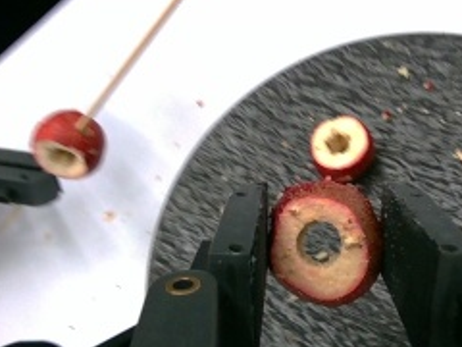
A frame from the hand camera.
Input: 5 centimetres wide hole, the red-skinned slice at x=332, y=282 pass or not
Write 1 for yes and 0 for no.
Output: 1
